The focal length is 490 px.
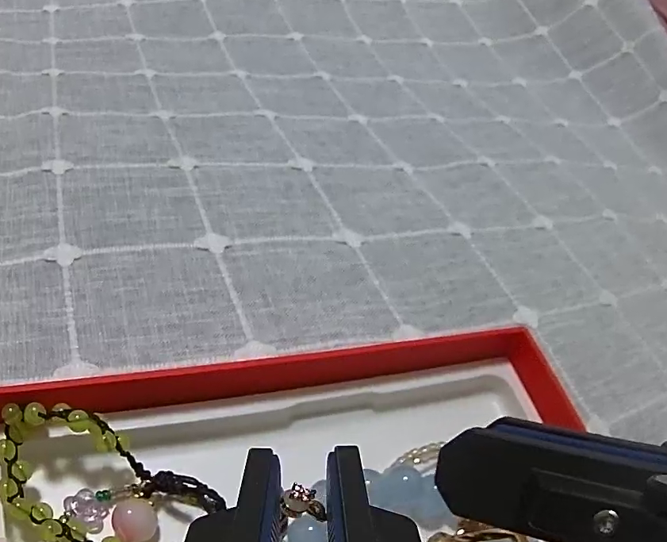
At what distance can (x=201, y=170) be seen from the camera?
0.326 m

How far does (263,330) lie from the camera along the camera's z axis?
24.6 centimetres

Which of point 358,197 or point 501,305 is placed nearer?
point 501,305

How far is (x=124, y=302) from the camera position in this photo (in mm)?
238

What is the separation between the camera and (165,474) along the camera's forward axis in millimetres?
142

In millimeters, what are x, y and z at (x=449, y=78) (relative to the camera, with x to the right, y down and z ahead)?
(110, -182, 520)

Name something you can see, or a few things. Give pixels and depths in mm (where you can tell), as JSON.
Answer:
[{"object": "grey-blue checked cover", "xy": [231, 90], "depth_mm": 418}, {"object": "green bead bracelet", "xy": [36, 486]}, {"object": "small gold earring", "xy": [304, 500], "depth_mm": 152}, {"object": "red jewelry box", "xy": [231, 377], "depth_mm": 157}]

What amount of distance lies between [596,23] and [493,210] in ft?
1.152

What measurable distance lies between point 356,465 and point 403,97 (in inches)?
16.09

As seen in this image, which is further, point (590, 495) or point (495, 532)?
point (495, 532)

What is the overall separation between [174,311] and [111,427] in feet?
0.326

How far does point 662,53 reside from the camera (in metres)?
0.515

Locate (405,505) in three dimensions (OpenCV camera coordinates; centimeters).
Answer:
(2.1, 6.6, 15.4)

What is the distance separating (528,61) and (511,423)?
0.538 m

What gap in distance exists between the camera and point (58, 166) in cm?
29.6

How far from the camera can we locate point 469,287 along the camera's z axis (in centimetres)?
30.4

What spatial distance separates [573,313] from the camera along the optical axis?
0.307 meters

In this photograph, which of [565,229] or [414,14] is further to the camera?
[414,14]
